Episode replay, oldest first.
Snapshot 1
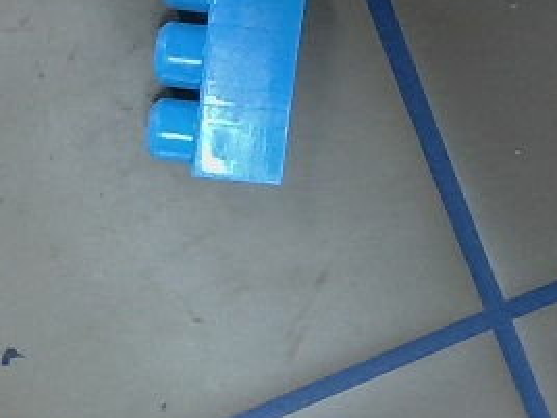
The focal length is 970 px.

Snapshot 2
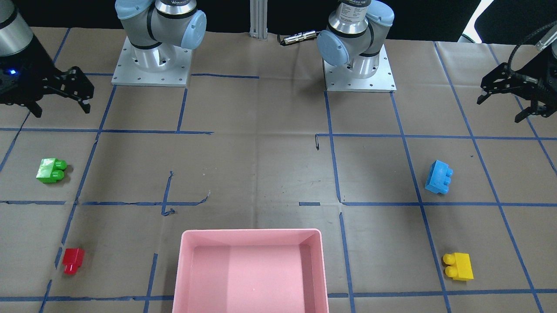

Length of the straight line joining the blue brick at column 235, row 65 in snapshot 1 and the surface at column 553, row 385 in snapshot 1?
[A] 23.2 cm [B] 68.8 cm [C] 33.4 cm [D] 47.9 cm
[A] 23.2 cm
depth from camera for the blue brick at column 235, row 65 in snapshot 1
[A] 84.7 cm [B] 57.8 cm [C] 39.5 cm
[C] 39.5 cm
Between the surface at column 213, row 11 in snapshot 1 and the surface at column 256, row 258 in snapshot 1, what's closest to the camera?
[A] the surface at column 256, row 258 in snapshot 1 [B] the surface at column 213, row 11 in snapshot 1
[B] the surface at column 213, row 11 in snapshot 1
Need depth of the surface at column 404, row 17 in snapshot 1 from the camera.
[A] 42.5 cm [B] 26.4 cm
[A] 42.5 cm
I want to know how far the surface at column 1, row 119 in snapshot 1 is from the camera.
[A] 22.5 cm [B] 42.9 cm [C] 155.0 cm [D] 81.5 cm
[B] 42.9 cm
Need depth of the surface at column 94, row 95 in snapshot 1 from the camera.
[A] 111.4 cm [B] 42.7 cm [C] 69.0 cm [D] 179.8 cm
[B] 42.7 cm
